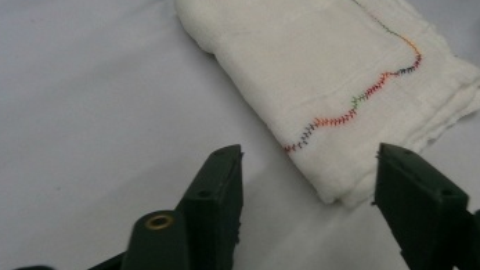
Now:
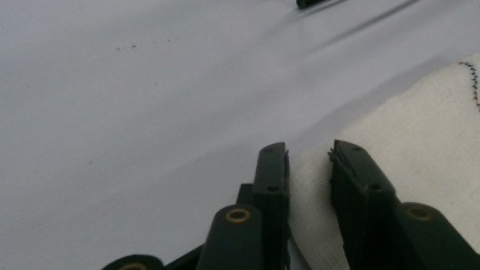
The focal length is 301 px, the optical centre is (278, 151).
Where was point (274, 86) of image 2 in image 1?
[137, 52]
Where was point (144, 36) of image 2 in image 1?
[10, 18]
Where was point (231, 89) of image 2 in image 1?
[95, 56]
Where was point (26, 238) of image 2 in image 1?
out of view
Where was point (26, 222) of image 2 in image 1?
out of view
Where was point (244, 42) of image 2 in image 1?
[111, 19]
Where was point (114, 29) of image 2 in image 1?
out of view
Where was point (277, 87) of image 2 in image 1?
[140, 53]
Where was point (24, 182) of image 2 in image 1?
out of view
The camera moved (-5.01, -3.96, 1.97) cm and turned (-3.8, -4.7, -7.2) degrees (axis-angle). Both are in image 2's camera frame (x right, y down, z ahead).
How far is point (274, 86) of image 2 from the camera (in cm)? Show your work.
In image 1: (137, 52)
Lens distortion: small
Corrected for the turn = (137, 52) rotated by (3.8, 4.7, 7.2) degrees = (177, 18)
Disparity in x = 177 - 274 = -97 px
Pixels from centre = 177 - 278 = -101 px
Depth = (focal length * move right - pixels from centre * move ahead) / disparity = (301 * (-5.01) - (-101) * 1.97) / (-97) = (-1508.01 - (-198.97)) / (-97) = -1309.04 / (-97) = 13.5 cm
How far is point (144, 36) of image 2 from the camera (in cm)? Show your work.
In image 1: (10, 18)
Lens distortion: small
Corrected for the turn = (10, 18) rotated by (3.8, 4.7, 7.2) degrees = (62, -28)
Disparity in x = 62 - 144 = -82 px
Pixels from centre = 62 - 278 = -216 px
Depth = (focal length * move right - pixels from centre * move ahead) / disparity = (301 * (-5.01) - (-216) * 1.97) / (-82) = (-1508.01 - (-425.52)) / (-82) = -1082.49 / (-82) = 13.2 cm
